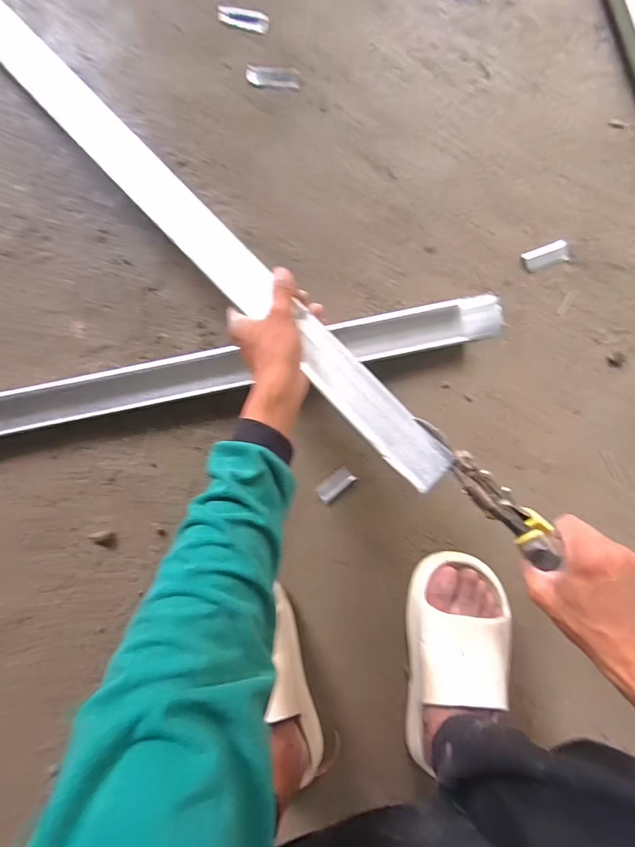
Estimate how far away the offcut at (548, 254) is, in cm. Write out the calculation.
Endpoints: (521, 265), (569, 248)
Real span ~ 6.1 cm
Apparent span = sqrt((569 - 521)**2 + (265 - 248)**2) = 51 px
Focal length ~ 400 px
Distance from the camera = focal length * real span / apparent span = 400 * 6.1 / 51 = 47.8 cm
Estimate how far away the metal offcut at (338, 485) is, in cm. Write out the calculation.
Endpoints: (319, 500), (350, 472)
Real span ~ 5.2 cm
Apparent span = sqrt((350 - 319)**2 + (500 - 472)**2) = 42 px
Distance from the camera = focal length * real span / apparent span = 400 * 5.2 / 42 = 49.5 cm
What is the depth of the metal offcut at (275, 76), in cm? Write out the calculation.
Endpoints: (245, 76), (298, 79)
Real span ~ 6.3 cm
Apparent span = sqrt((298 - 245)**2 + (79 - 76)**2) = 53 px
Distance from the camera = focal length * real span / apparent span = 400 * 6.3 / 53 = 47.5 cm
